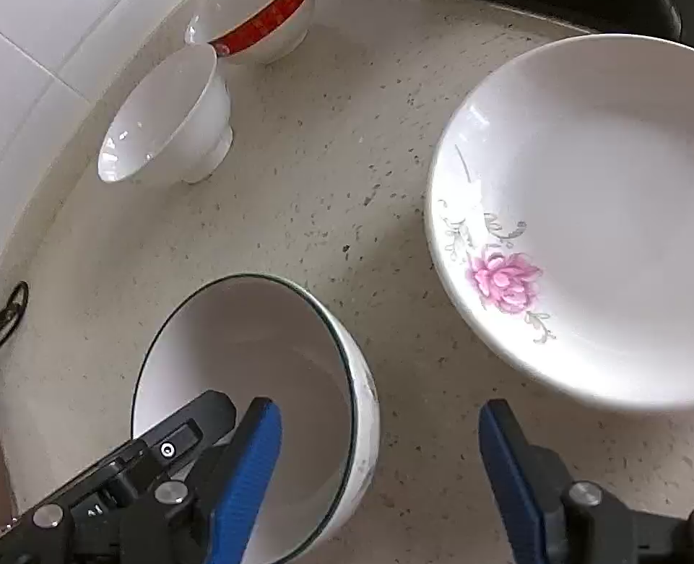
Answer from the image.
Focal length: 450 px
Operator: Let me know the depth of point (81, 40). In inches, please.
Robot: 15.1 in
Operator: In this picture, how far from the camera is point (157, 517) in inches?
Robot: 2.6 in
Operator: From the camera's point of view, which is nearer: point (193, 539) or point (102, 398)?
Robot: point (193, 539)
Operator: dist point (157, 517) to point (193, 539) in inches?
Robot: 0.3 in
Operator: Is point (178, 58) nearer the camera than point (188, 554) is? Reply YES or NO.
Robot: NO
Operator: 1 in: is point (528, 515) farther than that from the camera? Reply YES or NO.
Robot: YES
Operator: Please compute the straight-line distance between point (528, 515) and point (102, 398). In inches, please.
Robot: 11.6 in
